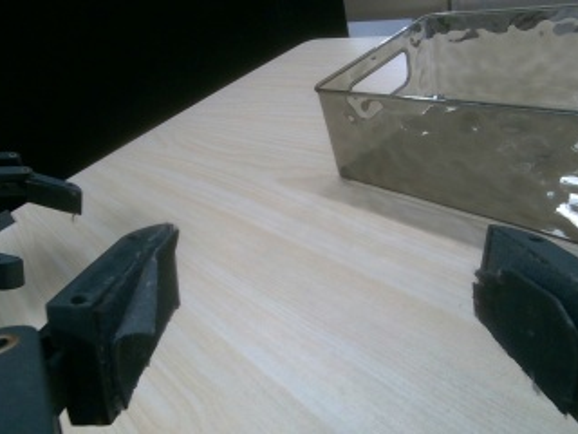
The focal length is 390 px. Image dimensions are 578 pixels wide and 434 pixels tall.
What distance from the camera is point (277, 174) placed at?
0.36m

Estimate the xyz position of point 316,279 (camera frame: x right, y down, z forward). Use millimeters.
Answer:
(17, 39, 244)

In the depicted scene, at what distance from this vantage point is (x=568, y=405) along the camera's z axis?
69mm

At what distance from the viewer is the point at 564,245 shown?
210 mm

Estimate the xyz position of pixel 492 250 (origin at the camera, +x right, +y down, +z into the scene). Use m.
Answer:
(0.048, 0.008, 0.092)

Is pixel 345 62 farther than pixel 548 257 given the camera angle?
Yes

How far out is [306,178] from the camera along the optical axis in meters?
0.34

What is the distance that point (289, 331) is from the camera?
0.719 feet

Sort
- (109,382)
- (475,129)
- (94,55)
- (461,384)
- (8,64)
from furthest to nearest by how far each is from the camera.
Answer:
(94,55) → (8,64) → (475,129) → (461,384) → (109,382)

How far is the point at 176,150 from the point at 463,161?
1.113 feet

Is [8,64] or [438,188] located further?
[8,64]

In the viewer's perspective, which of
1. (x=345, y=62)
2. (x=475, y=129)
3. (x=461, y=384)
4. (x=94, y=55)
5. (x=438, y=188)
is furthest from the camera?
(x=94, y=55)

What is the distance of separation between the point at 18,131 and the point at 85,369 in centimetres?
94.1

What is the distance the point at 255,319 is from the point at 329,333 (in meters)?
0.05

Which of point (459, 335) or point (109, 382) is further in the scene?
point (459, 335)

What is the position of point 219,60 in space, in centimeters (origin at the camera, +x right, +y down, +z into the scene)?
(-22.9, -51.5, 129.2)

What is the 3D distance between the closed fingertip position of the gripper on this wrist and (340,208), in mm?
181

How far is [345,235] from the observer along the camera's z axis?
26.6cm

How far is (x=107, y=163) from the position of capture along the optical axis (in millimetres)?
496

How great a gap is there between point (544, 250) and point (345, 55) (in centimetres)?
54.4

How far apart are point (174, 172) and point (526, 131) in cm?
33.3

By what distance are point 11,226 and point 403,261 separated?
42.4cm

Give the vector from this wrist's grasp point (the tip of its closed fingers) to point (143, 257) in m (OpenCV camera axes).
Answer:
(-0.039, 0.002, -0.032)

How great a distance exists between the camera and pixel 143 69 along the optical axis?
1052 millimetres

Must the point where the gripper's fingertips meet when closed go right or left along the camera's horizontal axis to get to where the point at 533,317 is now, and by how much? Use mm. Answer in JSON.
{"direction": "right", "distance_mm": 39}

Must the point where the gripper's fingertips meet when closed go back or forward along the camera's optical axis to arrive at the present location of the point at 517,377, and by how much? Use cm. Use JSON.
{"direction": "forward", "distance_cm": 5.4}

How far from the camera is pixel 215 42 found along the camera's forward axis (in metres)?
1.26
